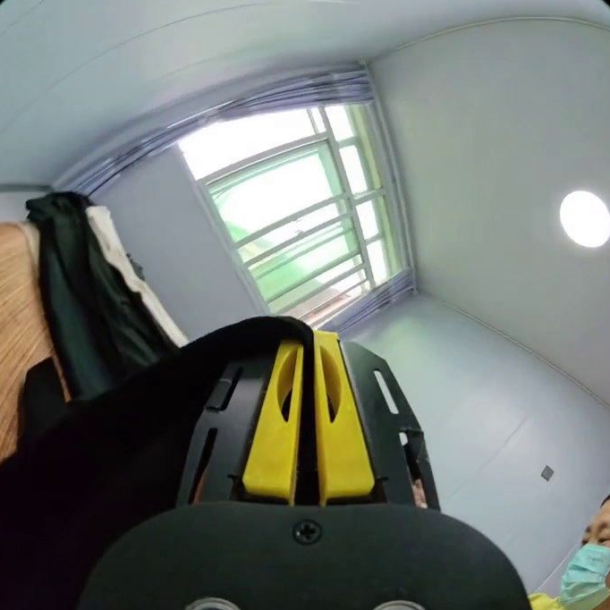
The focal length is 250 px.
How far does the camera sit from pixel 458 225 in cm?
324.6

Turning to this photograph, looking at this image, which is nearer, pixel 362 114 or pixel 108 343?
pixel 108 343

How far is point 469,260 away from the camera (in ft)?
11.094

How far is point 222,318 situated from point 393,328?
285.9 centimetres

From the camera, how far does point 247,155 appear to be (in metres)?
2.875

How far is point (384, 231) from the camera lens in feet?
14.313

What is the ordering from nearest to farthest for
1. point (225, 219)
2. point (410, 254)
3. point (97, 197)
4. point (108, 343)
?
1. point (108, 343)
2. point (97, 197)
3. point (225, 219)
4. point (410, 254)

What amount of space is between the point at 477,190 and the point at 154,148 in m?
3.810

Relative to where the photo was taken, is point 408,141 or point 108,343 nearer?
point 108,343

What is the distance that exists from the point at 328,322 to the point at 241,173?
272.1 centimetres

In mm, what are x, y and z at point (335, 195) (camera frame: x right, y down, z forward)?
(470, -1698, 3728)

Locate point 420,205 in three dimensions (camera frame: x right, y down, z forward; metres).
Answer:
(1.834, -1.633, 3.673)

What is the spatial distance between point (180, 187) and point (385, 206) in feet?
10.515

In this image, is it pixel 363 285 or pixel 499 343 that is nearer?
pixel 499 343

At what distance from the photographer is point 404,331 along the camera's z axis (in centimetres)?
415.3

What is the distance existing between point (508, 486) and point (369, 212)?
436.0cm

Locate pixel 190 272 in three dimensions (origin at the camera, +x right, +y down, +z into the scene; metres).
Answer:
(-1.440, -0.435, 2.997)

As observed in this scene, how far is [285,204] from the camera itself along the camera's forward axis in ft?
11.320

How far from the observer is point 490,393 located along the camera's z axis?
2666 millimetres

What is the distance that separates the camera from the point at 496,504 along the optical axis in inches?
63.11

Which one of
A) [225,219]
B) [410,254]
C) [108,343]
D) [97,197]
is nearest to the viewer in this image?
[108,343]

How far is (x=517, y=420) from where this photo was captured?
221.4 centimetres

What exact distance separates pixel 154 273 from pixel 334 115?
331.1 cm
